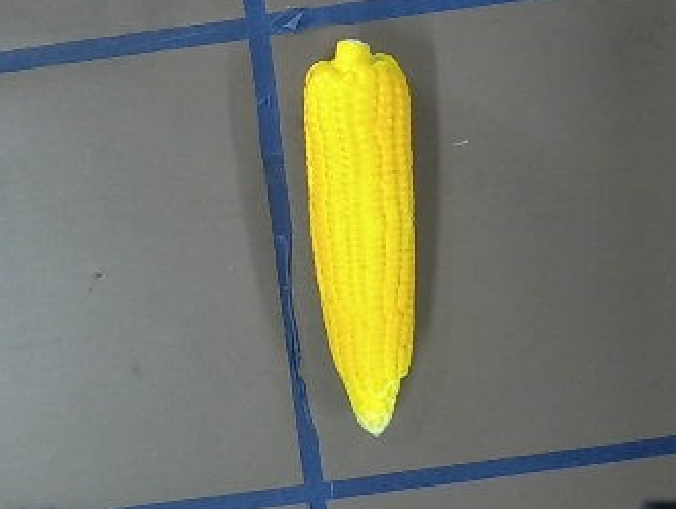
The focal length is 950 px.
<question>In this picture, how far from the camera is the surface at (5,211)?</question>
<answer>Its depth is about 45.3 cm.</answer>
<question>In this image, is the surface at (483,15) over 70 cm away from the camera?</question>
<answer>no</answer>
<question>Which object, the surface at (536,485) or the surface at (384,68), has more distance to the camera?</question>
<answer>The surface at (536,485) is deeper.</answer>
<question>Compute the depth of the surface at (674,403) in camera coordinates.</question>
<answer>Roughly 50.8 cm from the viewpoint.</answer>
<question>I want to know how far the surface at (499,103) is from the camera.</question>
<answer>Roughly 46.0 cm from the viewpoint.</answer>
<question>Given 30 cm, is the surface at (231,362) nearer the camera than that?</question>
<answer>no</answer>
